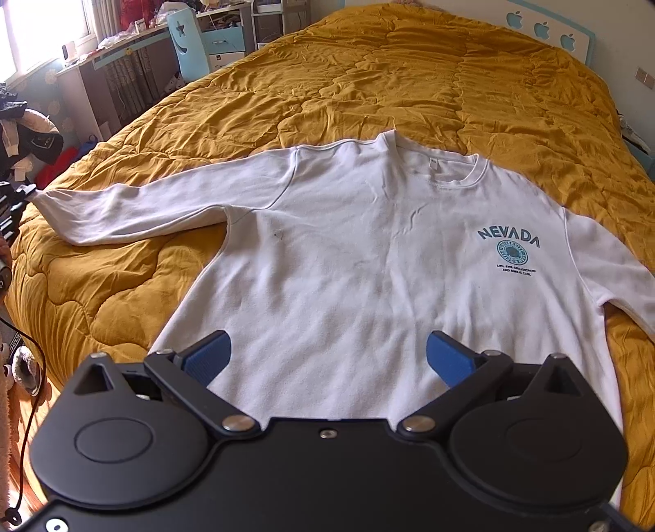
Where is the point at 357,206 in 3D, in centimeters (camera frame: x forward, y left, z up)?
(40.1, -3.8, 7.7)

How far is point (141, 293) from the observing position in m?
0.294

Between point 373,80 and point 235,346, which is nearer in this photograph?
point 235,346

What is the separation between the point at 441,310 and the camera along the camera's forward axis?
0.288 metres

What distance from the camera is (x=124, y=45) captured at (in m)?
1.289

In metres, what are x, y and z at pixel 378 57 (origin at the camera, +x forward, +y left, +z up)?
(0.991, -0.191, 0.814)

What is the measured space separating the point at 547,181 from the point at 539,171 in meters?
0.026

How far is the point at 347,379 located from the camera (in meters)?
0.246

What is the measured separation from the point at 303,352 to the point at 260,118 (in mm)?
508

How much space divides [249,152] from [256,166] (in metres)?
0.060

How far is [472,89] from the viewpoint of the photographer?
2.668 ft

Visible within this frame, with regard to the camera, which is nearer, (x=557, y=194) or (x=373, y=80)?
(x=557, y=194)

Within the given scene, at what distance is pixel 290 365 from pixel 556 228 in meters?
0.429

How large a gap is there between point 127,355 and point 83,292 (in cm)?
11.2

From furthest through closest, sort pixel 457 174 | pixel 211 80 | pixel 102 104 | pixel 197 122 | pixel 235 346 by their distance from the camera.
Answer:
pixel 102 104 > pixel 211 80 > pixel 197 122 > pixel 457 174 > pixel 235 346

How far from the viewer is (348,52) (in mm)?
1019

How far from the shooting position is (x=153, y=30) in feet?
4.458

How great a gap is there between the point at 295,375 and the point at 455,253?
234 millimetres

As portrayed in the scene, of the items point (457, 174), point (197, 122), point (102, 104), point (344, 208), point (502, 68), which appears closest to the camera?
point (344, 208)

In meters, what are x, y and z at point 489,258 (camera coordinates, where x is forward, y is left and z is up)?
(0.340, -0.197, 0.007)

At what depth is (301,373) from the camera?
252 mm

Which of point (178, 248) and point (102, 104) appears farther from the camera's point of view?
point (102, 104)

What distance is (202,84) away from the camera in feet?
2.428
